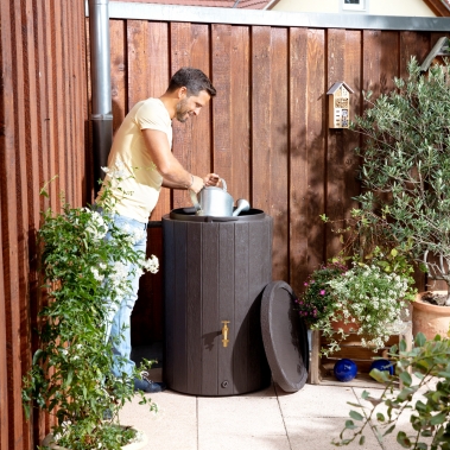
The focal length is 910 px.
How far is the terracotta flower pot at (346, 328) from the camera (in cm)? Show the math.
Edges: (330, 324), (359, 326)
Physical size ≈ 16.8 cm
Size in the image = √((359 - 330)² + (326 - 324)²) = 29 px
Distance from the camera = focal length · physical size / size in the image = 910 · 16.8 / 29 = 527.2 cm
